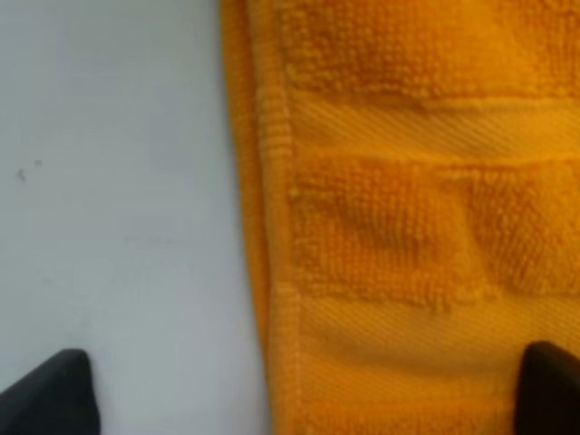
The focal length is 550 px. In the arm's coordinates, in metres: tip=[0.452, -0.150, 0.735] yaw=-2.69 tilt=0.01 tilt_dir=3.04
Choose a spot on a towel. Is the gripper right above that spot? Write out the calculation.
Towel: pixel (408, 129)
Spot straight below the gripper: (303, 355)
Error right in the image ≈ 0.016 m
Error up in the image ≈ 0.052 m
Image right, in the arm's axes = (cos(yaw), sin(yaw)) = (cos(-2.69), sin(-2.69)) = (-0.900, -0.436)
Image up, in the arm's axes = (-sin(yaw), cos(yaw)) = (0.436, -0.900)
Move = error right · image right + error up · image up = 0.016 · (-0.900, -0.436) + 0.052 · (0.436, -0.900) = (0.008, -0.054) m
Goal = tip + move = (0.452, -0.150) + (0.008, -0.054) = (0.460, -0.204) m
Length of the move = √(0.008² + (-0.054)²) = 0.055 m
Lined up (within 0.02 m)? 0.055 ≥ 0.02, so no
